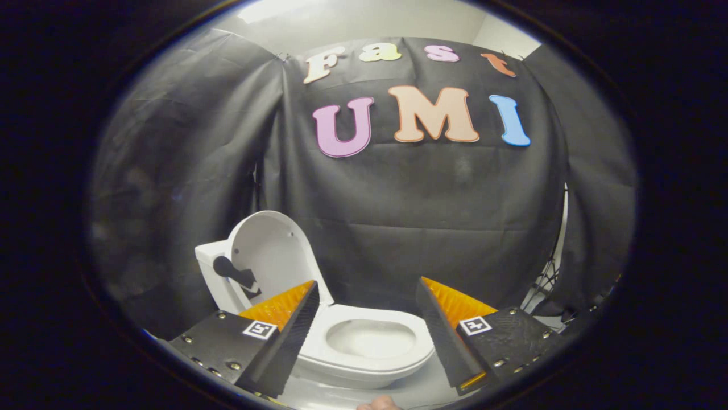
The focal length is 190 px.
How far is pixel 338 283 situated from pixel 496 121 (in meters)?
1.154

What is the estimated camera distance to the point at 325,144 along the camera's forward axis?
0.826 metres

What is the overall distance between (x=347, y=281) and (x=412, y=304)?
336 millimetres

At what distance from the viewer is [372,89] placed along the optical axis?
28.16 inches

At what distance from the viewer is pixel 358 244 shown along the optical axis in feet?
2.654

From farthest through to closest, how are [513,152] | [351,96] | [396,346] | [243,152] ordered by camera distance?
[351,96]
[243,152]
[513,152]
[396,346]

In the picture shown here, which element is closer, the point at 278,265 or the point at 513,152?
the point at 278,265

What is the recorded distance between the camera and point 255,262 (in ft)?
1.358

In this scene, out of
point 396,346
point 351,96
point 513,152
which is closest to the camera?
point 396,346

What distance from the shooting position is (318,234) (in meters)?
0.871

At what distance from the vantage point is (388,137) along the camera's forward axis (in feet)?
2.390

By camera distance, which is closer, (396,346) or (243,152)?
(396,346)

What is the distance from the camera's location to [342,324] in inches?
19.60

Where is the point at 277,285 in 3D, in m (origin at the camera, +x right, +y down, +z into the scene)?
(-0.270, 0.248, 0.466)

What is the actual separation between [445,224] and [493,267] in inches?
12.72

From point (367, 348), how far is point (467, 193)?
727mm

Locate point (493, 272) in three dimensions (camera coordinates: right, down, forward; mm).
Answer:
(542, 297, 636)

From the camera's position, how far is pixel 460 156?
65.4 centimetres

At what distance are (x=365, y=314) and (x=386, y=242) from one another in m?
0.349

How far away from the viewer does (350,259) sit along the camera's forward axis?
82.9cm

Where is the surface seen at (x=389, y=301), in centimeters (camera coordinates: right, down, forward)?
(9.7, 48.0, 78.4)

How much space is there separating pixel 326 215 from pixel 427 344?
71.9 centimetres

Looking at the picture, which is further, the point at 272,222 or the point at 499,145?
the point at 499,145
